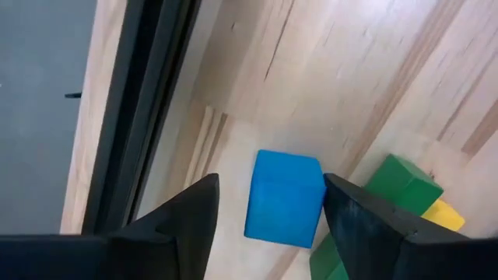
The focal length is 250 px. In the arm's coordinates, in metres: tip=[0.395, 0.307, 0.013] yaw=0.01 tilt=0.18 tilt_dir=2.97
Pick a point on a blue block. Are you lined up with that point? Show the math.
Blue block: pixel (284, 197)
Where the gripper would land: (274, 186)
Offset right in the image ~ 0.005 m
Offset up in the image ~ 0.003 m
Image right, in the arm's axes = (cos(yaw), sin(yaw)) = (cos(0.01), sin(0.01)) = (1.000, 0.010)
Image up, in the arm's axes = (-sin(yaw), cos(yaw)) = (-0.010, 1.000)
Move = offset right * image right + offset up * image up = 0.005 * (1.000, 0.010) + 0.003 * (-0.010, 1.000) = (0.005, 0.003) m
New position = tip + move = (0.395, 0.307) + (0.005, 0.003) = (0.400, 0.310) m
Distance to move = sqrt(0.005**2 + 0.003**2) = 0.006 m
Lined up (within 0.02 m)? 0.006 < 0.02, so yes
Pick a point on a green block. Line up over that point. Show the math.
Green block: pixel (401, 183)
Where the gripper would land: (274, 186)
Offset right in the image ~ 0.052 m
Offset up in the image ~ 0.004 m
Image right, in the arm's axes = (cos(yaw), sin(yaw)) = (cos(0.01), sin(0.01)) = (1.000, 0.010)
Image up, in the arm's axes = (-sin(yaw), cos(yaw)) = (-0.010, 1.000)
Move = offset right * image right + offset up * image up = 0.052 * (1.000, 0.010) + 0.004 * (-0.010, 1.000) = (0.052, 0.005) m
New position = tip + move = (0.395, 0.307) + (0.052, 0.005) = (0.447, 0.312) m
Distance to move = sqrt(0.052**2 + 0.005**2) = 0.052 m
Lined up before the move (within 0.02 m)? 0.052 >= 0.02, so no
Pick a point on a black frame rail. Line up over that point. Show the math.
Black frame rail: pixel (149, 102)
Where the gripper would land: (274, 186)
Offset right in the image ~ -0.060 m
Offset up in the image ~ 0.035 m
Image right, in the arm's axes = (cos(yaw), sin(yaw)) = (cos(0.01), sin(0.01)) = (1.000, 0.010)
Image up, in the arm's axes = (-sin(yaw), cos(yaw)) = (-0.010, 1.000)
Move = offset right * image right + offset up * image up = -0.060 * (1.000, 0.010) + 0.035 * (-0.010, 1.000) = (-0.060, 0.034) m
New position = tip + move = (0.395, 0.307) + (-0.060, 0.034) = (0.335, 0.341) m
Distance to move = sqrt((-0.060)**2 + 0.034**2) = 0.069 m
Lined up before the move (within 0.02 m)? 0.069 >= 0.02, so no
